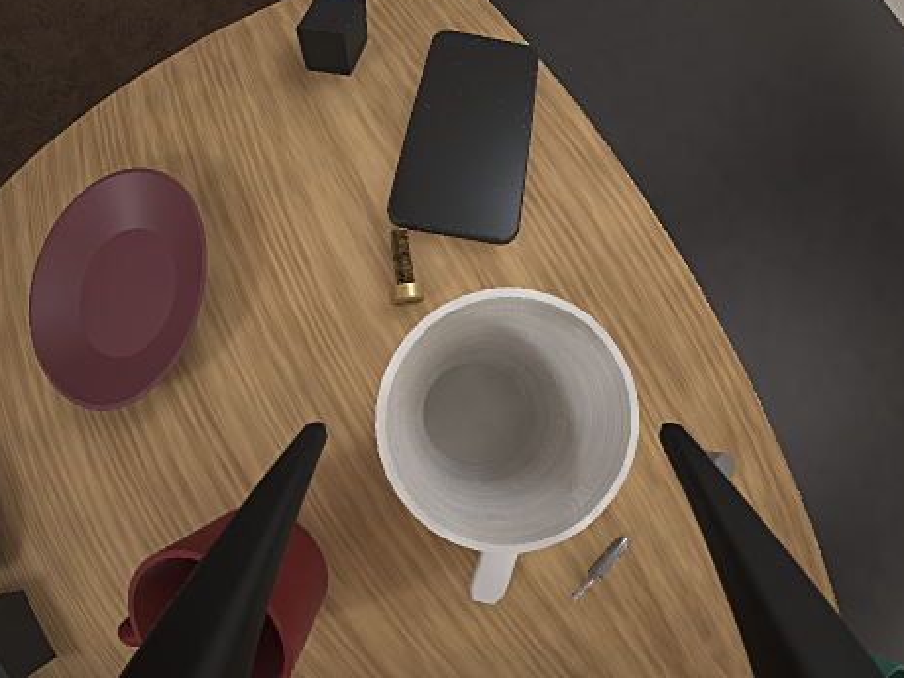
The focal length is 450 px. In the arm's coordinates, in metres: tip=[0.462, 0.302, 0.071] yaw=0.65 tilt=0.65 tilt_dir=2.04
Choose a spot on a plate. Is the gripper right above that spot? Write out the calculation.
Plate: pixel (118, 287)
Spot straight below the gripper: (450, 416)
Error right in the picture ~ -0.210 m
Error up in the picture ~ 0.066 m
Picture right, in the arm's axes = (cos(yaw), sin(yaw)) = (cos(0.65), sin(0.65)) = (0.796, 0.605)
Picture up, in the arm's axes = (-sin(yaw), cos(yaw)) = (-0.605, 0.796)
Move = error right * picture right + error up * picture up = -0.210 * (0.796, 0.605) + 0.066 * (-0.605, 0.796) = (-0.207, -0.075) m
New position = tip + move = (0.462, 0.302) + (-0.207, -0.075) = (0.255, 0.227) m
Length of the move = sqrt((-0.207)**2 + (-0.075)**2) = 0.220 m
Lined up (within 0.02 m)? 0.220 >= 0.02, so no
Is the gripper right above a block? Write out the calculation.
Block: pixel (333, 32)
Spot straight below the gripper: (450, 416)
Error right in the picture ~ -0.081 m
Error up in the picture ~ 0.217 m
Picture right, in the arm's axes = (cos(yaw), sin(yaw)) = (cos(0.65), sin(0.65)) = (0.796, 0.605)
Picture up, in the arm's axes = (-sin(yaw), cos(yaw)) = (-0.605, 0.796)
Move = error right * picture right + error up * picture up = -0.081 * (0.796, 0.605) + 0.217 * (-0.605, 0.796) = (-0.196, 0.124) m
New position = tip + move = (0.462, 0.302) + (-0.196, 0.124) = (0.266, 0.426) m
Length of the move = sqrt((-0.196)**2 + 0.124**2) = 0.232 m
Lined up (within 0.02 m)? 0.232 >= 0.02, so no
